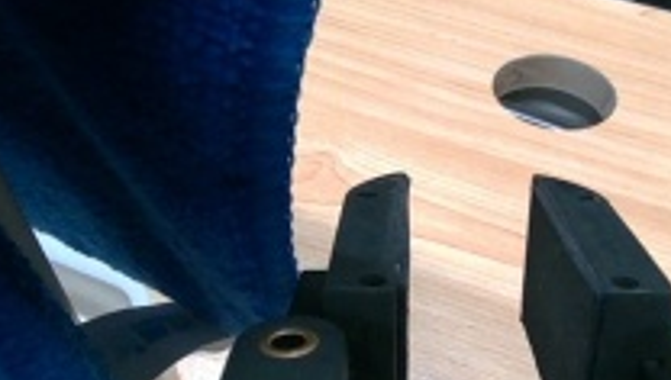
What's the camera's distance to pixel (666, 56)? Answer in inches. It's roughly 11.5in from the lens.
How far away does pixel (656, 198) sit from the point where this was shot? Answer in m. It's 0.233m away.
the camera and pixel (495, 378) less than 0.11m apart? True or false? false
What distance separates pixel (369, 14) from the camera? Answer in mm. 322mm.
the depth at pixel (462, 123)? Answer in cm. Close to 26.4cm.
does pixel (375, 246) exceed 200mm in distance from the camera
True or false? false
